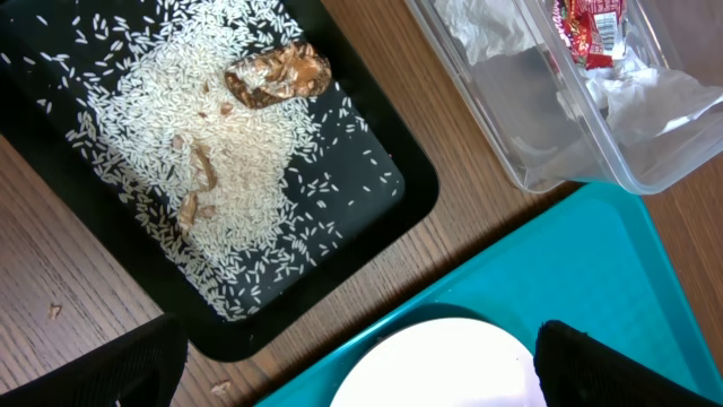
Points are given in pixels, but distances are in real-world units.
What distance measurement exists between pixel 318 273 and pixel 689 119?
26.7 cm

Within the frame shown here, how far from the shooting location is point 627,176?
19.6 centimetres

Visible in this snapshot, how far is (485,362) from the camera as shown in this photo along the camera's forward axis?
29.5 centimetres

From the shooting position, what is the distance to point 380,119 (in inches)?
10.02

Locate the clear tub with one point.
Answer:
(542,148)

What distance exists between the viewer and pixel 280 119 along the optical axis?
0.837 feet

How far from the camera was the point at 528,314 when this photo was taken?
31.0 centimetres

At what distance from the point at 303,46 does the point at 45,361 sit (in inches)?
10.61

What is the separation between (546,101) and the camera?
232mm

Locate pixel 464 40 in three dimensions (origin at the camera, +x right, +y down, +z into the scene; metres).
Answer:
(0.073, -0.119, 0.264)

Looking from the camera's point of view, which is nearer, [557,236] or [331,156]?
[331,156]

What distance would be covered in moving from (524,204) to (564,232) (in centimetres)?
4.6

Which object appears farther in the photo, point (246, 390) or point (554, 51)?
point (246, 390)

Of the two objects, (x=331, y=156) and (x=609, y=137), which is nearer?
(x=609, y=137)

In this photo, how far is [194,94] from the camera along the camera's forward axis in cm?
24.2

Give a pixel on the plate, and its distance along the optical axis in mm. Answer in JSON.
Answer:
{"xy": [452, 362], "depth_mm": 291}

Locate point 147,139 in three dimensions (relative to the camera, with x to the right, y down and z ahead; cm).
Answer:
(-14.1, -4.3, 23.8)

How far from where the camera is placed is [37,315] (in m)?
0.24

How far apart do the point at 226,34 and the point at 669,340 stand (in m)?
0.46

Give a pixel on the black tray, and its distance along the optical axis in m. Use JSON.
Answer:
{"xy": [385, 207], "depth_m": 0.277}
